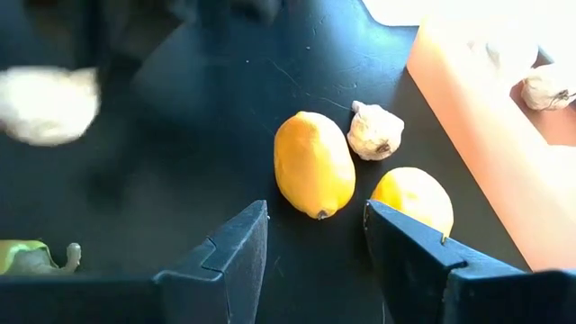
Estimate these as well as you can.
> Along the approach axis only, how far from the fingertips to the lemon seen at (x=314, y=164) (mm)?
68
